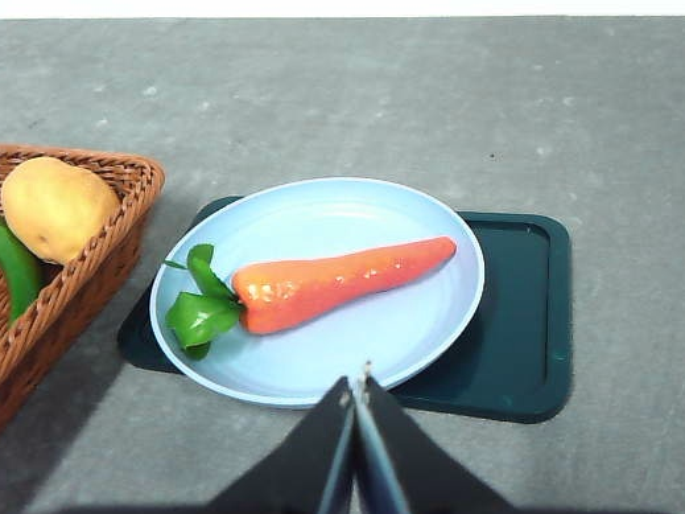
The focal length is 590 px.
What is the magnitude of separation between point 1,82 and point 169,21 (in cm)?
21.7

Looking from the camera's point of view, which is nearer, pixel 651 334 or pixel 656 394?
pixel 656 394

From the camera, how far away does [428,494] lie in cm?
8.0

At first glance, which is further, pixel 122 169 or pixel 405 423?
pixel 122 169

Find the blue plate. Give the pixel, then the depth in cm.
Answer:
(318,358), 33.7 cm

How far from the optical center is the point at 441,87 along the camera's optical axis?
57.9cm

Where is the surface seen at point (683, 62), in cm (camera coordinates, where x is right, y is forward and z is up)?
(31.8, 55.8, 18.1)

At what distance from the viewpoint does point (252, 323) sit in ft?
1.096

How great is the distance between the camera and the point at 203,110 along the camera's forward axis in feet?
1.979

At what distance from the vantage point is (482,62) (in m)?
0.607

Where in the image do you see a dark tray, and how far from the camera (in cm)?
[524,319], 34.7 cm

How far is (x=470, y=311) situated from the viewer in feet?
1.040

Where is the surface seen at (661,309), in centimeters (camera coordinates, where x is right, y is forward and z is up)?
(18.6, 34.4, -3.1)

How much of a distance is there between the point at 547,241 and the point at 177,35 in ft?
1.862

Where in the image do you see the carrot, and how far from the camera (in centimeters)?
(331,280), 34.3 centimeters

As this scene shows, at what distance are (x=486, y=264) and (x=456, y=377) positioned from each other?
93 mm

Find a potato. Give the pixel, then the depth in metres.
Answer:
(56, 208), 0.377 metres

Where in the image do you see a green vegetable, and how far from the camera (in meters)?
(4, 264), 0.382 meters

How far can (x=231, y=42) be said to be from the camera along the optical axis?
72.2 centimetres

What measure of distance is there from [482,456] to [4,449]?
0.257 m

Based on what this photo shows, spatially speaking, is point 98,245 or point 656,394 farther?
point 98,245

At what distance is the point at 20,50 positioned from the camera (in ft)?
2.571
